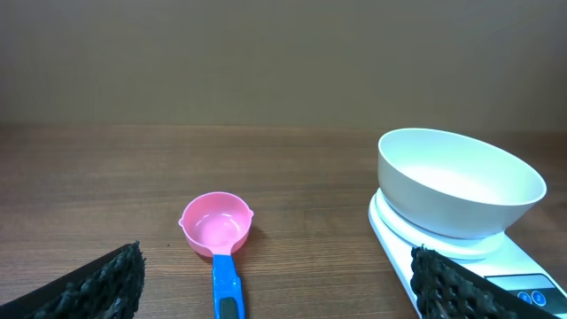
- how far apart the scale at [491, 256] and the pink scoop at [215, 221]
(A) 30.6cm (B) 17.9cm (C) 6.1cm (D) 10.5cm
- (A)
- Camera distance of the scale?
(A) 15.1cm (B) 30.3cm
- (B)
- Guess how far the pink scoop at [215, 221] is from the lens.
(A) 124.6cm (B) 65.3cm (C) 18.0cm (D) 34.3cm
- (D)
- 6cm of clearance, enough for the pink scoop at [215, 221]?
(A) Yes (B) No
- (B)
